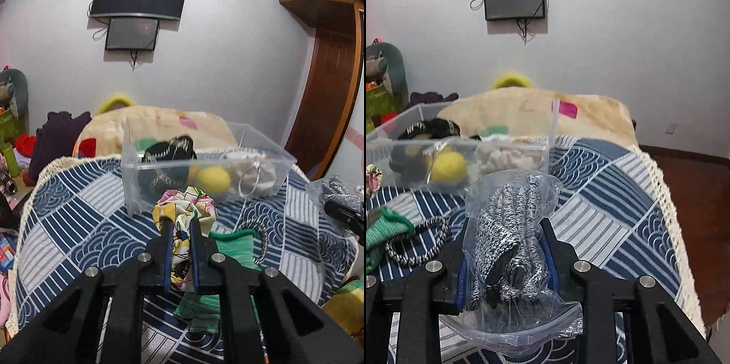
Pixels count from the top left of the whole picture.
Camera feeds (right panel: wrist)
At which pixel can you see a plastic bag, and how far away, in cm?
(511, 327), 7.7 cm

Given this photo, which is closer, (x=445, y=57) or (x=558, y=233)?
(x=558, y=233)

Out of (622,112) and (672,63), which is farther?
(672,63)

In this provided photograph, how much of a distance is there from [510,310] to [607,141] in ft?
1.002

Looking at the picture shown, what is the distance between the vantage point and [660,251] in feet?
0.589

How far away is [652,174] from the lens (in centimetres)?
27.7

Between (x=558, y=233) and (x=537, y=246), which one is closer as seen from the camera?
(x=537, y=246)

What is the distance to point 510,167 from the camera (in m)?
0.208

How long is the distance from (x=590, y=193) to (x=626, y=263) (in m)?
0.086

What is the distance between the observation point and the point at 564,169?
279 millimetres

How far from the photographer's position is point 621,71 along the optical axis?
1.353 m

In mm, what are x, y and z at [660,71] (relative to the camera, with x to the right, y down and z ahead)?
(870, -772, 1314)

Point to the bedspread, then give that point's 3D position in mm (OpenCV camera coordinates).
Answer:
(618,192), at (77, 12, 231)

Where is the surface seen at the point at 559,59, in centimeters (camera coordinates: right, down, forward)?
(11.0, -82.5, 133.6)

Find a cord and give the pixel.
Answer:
[418, 241]

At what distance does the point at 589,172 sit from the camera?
0.830 ft

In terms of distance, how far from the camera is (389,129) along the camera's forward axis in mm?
261

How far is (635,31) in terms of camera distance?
1.161 m

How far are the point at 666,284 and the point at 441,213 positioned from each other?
23.4cm

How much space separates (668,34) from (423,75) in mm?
1910
